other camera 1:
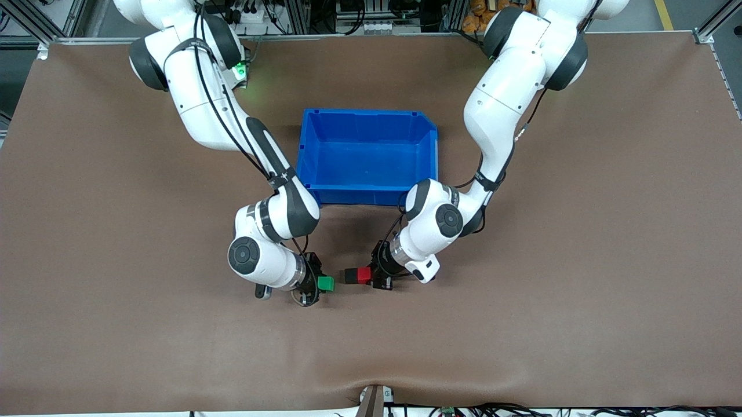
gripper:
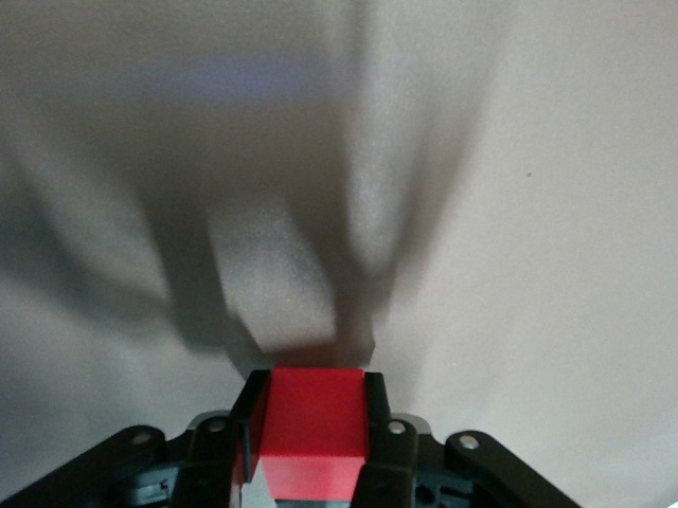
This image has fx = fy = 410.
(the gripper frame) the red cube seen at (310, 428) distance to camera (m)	0.133
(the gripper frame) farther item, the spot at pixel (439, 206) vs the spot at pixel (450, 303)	spot at pixel (450, 303)
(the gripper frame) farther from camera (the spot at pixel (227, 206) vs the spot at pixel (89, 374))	spot at pixel (89, 374)
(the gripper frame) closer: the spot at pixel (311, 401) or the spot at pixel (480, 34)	spot at pixel (480, 34)
